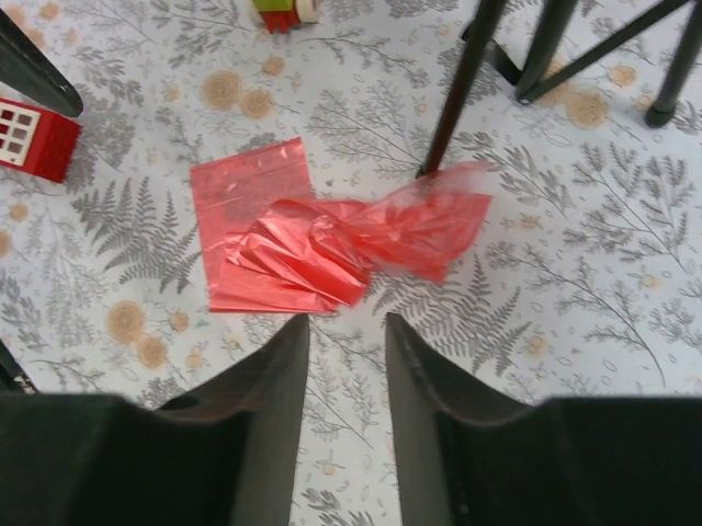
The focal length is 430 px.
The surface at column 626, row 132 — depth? 33.3cm
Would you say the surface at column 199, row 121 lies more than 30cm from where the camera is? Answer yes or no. yes
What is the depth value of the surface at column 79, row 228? 42.4cm
